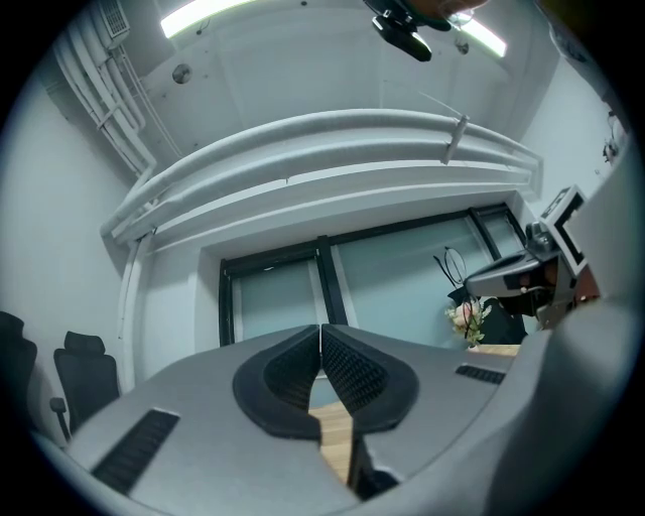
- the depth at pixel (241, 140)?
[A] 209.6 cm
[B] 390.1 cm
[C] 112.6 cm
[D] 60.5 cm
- D
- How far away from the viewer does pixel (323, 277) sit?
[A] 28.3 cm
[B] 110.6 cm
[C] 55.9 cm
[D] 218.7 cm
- B
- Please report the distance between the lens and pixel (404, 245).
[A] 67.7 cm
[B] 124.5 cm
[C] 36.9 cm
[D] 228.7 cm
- B
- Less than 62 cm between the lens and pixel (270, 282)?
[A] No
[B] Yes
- A
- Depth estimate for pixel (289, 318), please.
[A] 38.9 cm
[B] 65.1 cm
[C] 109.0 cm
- C
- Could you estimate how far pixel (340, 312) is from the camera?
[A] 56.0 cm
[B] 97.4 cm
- B
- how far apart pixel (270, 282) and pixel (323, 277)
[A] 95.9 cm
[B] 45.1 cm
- B
